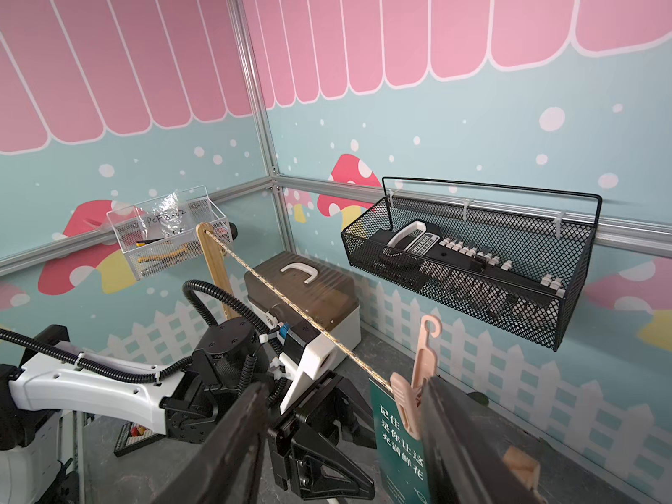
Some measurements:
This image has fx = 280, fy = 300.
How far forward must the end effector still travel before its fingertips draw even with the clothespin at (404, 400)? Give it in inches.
About 2.3 in along the axis.
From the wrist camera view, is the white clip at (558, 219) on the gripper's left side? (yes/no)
no
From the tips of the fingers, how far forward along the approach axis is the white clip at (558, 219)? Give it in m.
Roughly 0.317 m.
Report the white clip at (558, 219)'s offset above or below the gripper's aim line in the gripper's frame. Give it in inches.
It's 2.5 in down in the gripper's frame.
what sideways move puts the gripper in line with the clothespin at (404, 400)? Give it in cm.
It comes to 3.5 cm right.
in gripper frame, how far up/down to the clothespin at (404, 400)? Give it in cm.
Go 7.5 cm down.
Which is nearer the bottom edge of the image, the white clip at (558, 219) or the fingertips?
The fingertips are nearer the bottom of the image than the white clip at (558, 219).
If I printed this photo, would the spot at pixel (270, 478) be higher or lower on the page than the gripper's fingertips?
In the photo, the spot at pixel (270, 478) appears lower than the gripper's fingertips.
